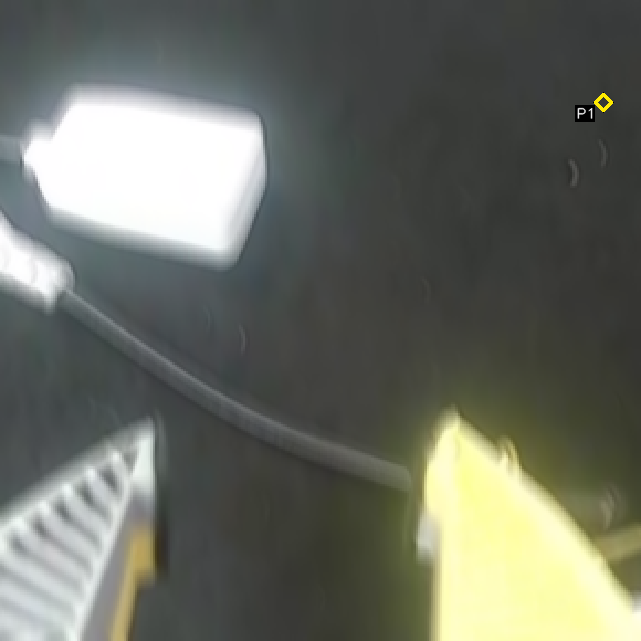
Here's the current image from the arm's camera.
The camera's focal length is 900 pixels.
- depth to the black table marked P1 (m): 0.24
